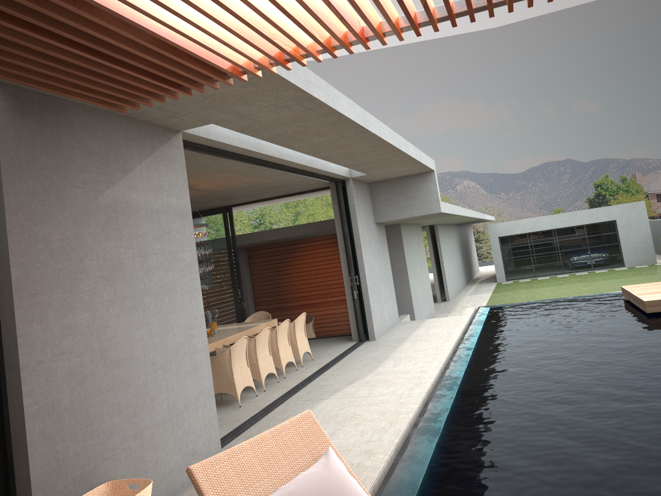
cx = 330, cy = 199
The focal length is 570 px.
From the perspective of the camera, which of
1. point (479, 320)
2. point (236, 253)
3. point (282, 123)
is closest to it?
point (282, 123)

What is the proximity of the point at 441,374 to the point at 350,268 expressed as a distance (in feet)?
13.0

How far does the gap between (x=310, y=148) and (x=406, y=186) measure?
5221 millimetres

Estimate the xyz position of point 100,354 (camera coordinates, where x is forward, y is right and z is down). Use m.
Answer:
(4.24, -1.71, 1.15)

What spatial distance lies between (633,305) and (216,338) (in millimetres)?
7806

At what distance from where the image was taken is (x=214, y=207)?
43.5 feet

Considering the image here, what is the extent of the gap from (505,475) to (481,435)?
2.96ft

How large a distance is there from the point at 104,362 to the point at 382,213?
9028mm

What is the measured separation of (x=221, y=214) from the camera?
526 inches

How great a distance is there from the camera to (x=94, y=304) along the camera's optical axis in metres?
4.27

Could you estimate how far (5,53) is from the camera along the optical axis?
3008mm

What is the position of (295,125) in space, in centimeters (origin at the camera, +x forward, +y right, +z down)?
(633, -38, -83)

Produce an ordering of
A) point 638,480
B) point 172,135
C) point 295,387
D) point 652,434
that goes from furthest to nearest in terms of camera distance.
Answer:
1. point 295,387
2. point 172,135
3. point 652,434
4. point 638,480

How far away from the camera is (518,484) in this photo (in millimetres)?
4083

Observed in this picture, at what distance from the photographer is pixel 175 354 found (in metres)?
5.10

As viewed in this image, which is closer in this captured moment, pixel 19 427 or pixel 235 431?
pixel 19 427

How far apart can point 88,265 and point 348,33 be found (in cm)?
256

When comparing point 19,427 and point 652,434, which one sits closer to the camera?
point 19,427

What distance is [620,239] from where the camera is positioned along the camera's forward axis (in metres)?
25.4

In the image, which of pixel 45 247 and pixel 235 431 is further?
pixel 235 431

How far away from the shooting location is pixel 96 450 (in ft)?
13.3

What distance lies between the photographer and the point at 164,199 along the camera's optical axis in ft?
17.6

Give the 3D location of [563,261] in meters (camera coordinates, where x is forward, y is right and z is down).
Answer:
(26.25, 10.71, 2.81)
